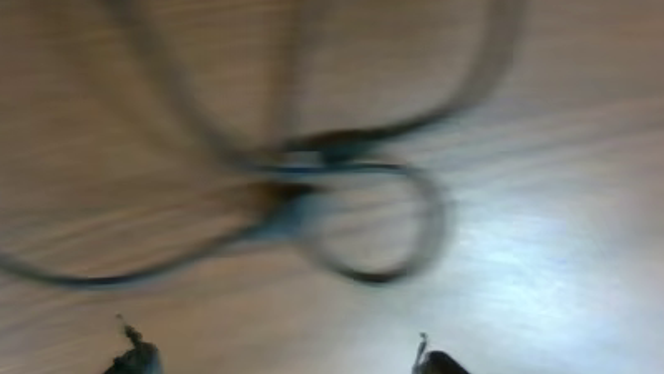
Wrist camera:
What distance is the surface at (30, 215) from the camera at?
200 mm

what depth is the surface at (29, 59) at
187 mm

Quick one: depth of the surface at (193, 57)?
207 mm

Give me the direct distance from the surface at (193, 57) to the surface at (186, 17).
15 mm

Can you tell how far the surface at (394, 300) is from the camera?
267 mm

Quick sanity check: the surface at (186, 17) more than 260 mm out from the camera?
no

